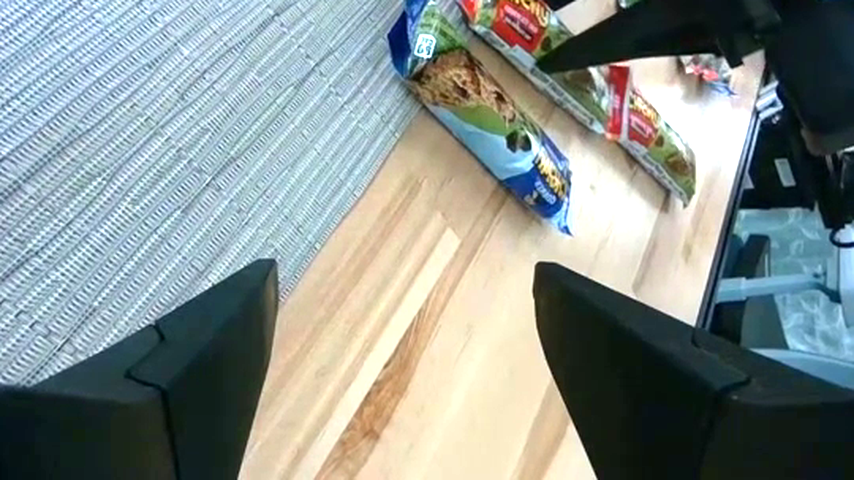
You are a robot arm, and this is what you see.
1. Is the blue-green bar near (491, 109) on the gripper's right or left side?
right
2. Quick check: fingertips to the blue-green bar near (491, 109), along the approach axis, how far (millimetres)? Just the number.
106
